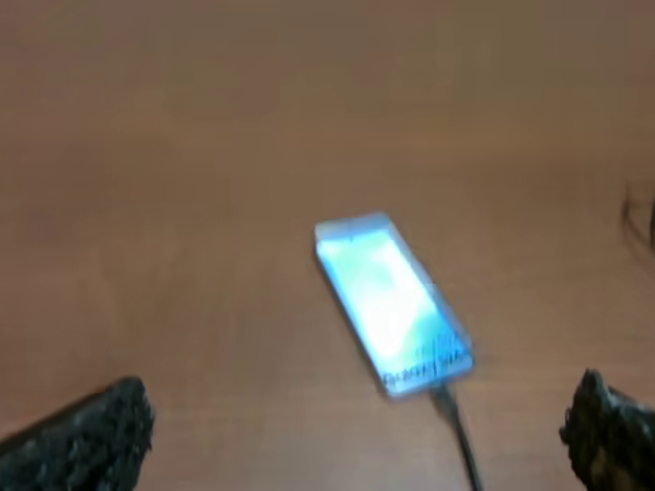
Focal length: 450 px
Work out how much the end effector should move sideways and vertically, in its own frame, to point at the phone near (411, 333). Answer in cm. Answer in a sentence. The sideways and vertical offset from the gripper's axis to the phone near (411, 333) is 3.3 cm right and 13.4 cm down.
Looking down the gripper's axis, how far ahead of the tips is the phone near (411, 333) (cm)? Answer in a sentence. The axial distance from the jaws to the phone near (411, 333) is 20.2 cm.
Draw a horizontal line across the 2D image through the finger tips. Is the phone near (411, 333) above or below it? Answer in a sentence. In the 2D image, the phone near (411, 333) is above the finger tips.
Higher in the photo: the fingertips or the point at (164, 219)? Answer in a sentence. In the photo, the point at (164, 219) appears higher than the fingertips.
